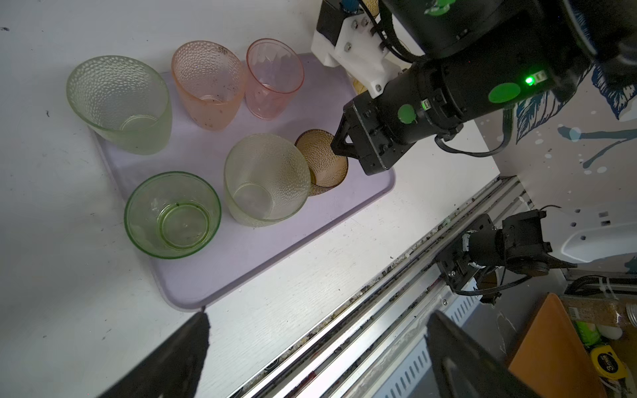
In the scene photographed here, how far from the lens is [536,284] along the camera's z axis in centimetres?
52.5

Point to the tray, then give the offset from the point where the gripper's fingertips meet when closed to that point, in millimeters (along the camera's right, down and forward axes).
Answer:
(275, 254), offset (-55, 25, 208)

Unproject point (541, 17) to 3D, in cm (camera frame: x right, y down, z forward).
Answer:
(10.8, -7.9, 10.7)

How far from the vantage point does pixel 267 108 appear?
307 millimetres

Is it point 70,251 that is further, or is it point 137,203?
point 70,251

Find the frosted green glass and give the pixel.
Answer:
(265, 178)

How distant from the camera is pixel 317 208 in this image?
13.51 inches

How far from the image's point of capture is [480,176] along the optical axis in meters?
0.545

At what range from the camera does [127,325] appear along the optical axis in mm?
228

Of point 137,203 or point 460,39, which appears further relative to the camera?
point 137,203

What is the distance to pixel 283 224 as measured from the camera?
31.6 cm

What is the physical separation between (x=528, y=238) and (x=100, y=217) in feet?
1.859

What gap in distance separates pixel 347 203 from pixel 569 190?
22.86 inches

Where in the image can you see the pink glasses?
[206,84]

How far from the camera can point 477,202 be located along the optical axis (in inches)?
20.68

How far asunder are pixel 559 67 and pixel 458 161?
45.4 centimetres

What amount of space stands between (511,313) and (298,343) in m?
0.463

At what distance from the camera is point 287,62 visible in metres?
0.309

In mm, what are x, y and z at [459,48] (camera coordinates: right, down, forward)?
(76, -73, 121)

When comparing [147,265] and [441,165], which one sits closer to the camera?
[147,265]
